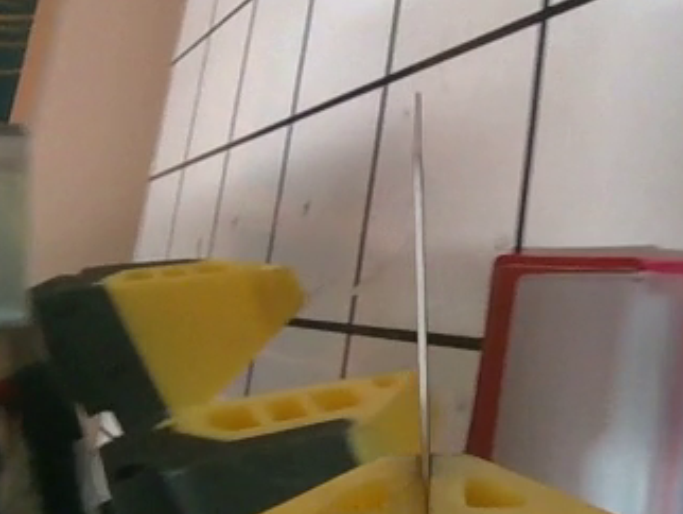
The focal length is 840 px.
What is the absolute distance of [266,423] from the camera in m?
0.177

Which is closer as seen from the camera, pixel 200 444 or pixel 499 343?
pixel 200 444

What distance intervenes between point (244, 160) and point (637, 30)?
304mm

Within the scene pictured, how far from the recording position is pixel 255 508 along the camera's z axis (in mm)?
167

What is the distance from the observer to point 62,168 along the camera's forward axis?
73.5cm

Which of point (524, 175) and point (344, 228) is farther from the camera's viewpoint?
point (344, 228)

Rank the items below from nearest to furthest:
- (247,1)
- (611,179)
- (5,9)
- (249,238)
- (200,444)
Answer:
(200,444), (611,179), (249,238), (247,1), (5,9)

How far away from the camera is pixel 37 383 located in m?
0.220

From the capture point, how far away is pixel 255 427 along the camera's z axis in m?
0.175

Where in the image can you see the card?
(418,292)

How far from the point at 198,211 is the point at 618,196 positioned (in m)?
0.381

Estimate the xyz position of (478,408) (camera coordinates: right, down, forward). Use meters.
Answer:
(0.039, 0.043, 0.239)

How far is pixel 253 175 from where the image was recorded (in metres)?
0.466

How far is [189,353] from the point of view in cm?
28.3

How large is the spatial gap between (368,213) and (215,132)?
24.6cm

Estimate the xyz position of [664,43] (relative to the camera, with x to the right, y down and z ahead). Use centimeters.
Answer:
(8.0, -5.3, 19.9)

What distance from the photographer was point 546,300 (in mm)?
223

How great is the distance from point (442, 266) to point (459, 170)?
0.032 metres
